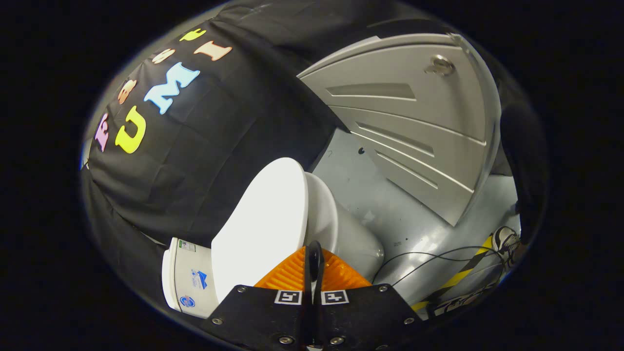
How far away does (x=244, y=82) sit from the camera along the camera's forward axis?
2.388 ft

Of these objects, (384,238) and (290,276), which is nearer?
(290,276)

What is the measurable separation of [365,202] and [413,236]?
26.9 centimetres

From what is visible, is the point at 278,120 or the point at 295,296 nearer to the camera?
the point at 295,296

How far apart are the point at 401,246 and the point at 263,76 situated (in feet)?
4.146

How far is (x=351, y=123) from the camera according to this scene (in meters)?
0.387

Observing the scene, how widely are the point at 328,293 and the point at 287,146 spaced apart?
1.043 m

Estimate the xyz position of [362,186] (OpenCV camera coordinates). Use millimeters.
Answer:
(209, 24, 712)

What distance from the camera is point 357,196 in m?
0.705

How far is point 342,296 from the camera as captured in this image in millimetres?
62

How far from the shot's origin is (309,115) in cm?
105.8

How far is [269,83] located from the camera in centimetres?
81.5

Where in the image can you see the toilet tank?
(183, 273)

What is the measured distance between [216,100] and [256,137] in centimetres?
39.1

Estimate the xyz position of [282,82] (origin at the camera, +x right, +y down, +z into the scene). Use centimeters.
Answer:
(-23.3, -76.3, 85.7)

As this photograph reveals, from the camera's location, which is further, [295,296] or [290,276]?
[290,276]

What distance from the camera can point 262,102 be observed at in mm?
840

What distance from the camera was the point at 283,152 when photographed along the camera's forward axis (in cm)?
102.7
